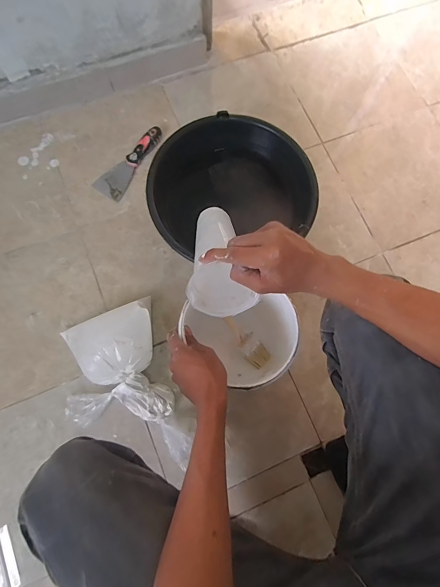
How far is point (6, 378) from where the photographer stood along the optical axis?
628 mm

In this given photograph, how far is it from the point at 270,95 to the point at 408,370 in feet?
2.393

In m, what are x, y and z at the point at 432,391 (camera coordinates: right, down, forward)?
(0.234, 0.108, 0.366)

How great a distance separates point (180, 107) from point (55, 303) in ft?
1.745

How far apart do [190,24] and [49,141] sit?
406 millimetres

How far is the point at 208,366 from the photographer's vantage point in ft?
1.493

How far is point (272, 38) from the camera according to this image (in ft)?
2.770

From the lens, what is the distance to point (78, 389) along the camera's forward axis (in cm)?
62.9

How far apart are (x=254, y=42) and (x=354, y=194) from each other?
474 mm

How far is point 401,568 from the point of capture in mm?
362

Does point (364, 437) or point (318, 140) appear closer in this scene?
point (364, 437)

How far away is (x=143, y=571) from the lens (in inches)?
12.78

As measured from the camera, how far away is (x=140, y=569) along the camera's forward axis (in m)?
0.325

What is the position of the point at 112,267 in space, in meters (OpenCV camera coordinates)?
(-0.224, -0.053, 0.693)

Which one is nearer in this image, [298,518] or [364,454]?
[364,454]

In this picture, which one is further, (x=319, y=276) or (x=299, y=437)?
(x=299, y=437)

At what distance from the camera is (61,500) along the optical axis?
336mm

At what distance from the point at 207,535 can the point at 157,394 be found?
0.320 m

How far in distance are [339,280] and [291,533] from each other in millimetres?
498

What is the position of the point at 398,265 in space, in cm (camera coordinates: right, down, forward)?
(38.7, -6.2, 72.2)

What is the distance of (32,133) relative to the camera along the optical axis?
748mm

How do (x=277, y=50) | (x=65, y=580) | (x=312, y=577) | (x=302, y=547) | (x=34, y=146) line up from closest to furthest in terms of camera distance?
1. (x=65, y=580)
2. (x=312, y=577)
3. (x=302, y=547)
4. (x=34, y=146)
5. (x=277, y=50)

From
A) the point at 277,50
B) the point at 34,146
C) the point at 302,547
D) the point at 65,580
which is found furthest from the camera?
the point at 277,50
